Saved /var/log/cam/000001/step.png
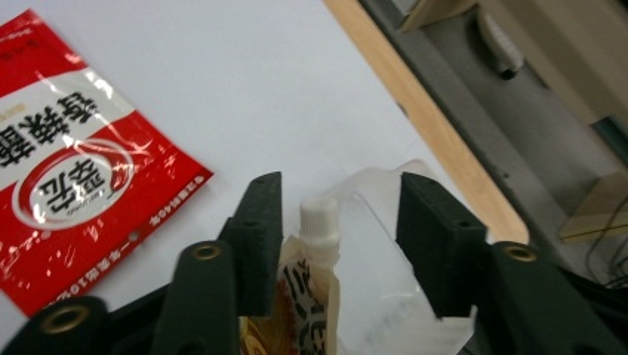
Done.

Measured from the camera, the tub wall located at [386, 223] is 339 mm away.
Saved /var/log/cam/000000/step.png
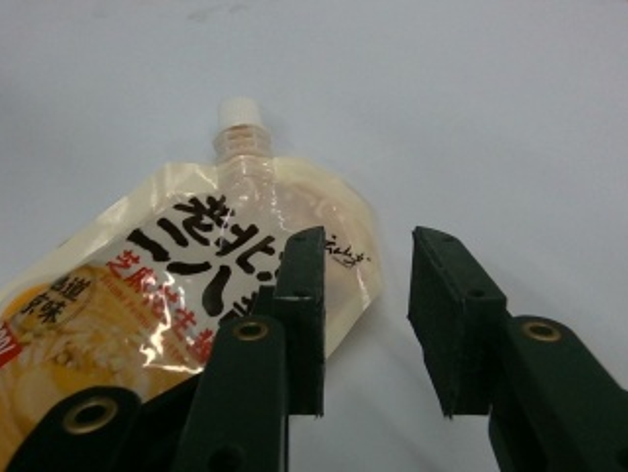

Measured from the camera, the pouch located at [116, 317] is 122 mm away.
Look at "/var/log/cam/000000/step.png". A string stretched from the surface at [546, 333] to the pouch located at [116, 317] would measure 108 mm.
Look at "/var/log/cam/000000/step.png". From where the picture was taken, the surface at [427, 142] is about 178 mm away.
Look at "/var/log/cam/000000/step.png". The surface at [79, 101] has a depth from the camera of 200 mm.
